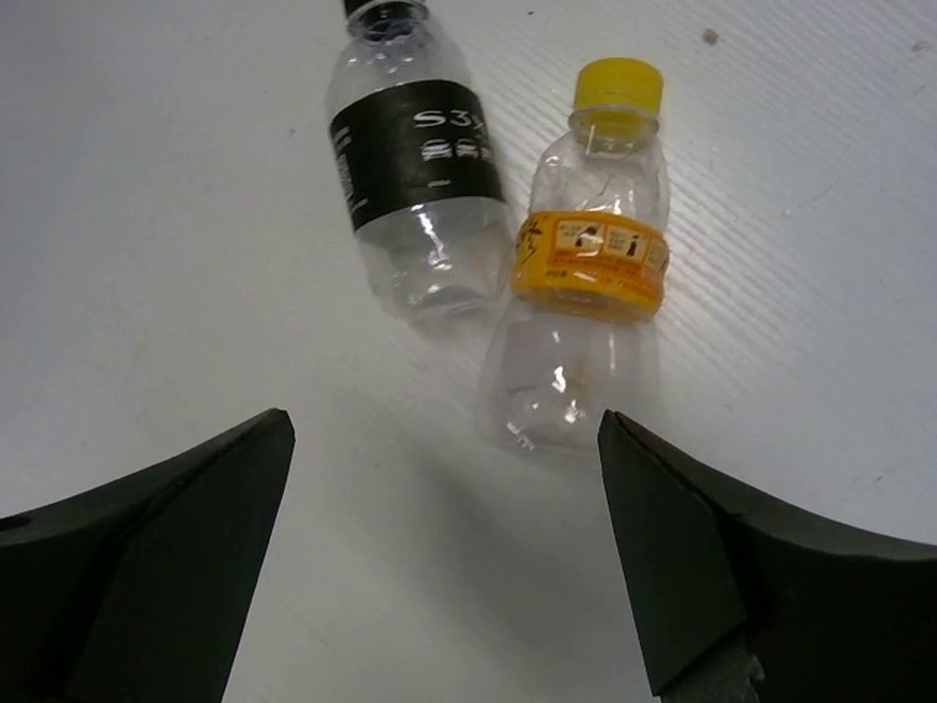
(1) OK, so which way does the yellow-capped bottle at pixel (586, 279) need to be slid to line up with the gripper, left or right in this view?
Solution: left
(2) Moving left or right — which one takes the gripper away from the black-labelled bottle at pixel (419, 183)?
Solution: right
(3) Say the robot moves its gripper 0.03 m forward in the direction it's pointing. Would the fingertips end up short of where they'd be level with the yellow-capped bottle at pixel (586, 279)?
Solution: yes
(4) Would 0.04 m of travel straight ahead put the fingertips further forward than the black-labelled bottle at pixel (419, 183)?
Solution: no
